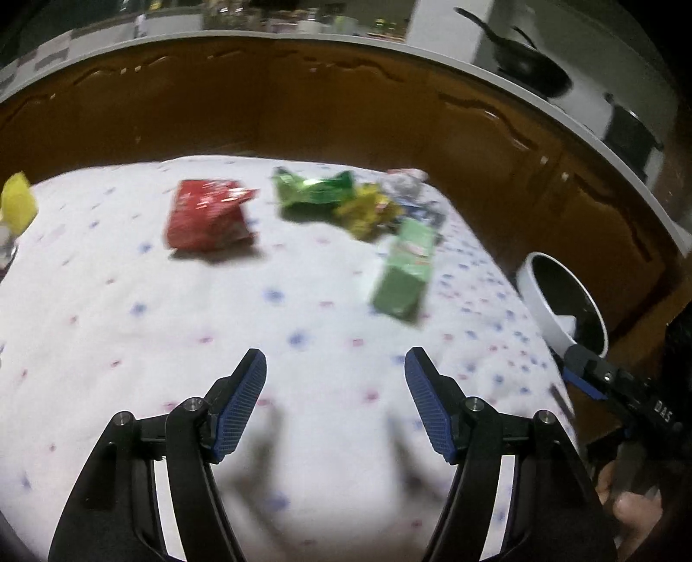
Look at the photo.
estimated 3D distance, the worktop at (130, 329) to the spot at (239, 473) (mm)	128
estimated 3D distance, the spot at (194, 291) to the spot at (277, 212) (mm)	132
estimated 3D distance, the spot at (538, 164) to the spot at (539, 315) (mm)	498
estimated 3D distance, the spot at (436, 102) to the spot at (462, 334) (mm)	726
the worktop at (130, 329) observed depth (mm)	154
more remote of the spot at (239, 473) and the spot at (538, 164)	spot at (538, 164)
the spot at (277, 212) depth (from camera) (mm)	280
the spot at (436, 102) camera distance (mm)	611
